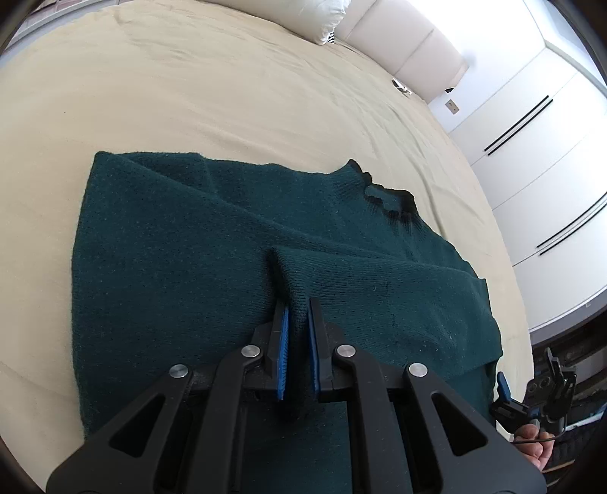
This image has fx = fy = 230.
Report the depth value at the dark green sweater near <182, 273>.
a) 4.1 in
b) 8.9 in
a
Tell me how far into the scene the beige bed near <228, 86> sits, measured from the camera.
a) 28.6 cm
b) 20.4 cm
b
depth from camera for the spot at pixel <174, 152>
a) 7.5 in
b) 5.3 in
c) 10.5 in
b
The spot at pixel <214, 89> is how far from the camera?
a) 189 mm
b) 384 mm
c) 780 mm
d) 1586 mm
a
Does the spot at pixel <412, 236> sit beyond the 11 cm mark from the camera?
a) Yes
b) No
a
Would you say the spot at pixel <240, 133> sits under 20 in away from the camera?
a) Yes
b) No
a
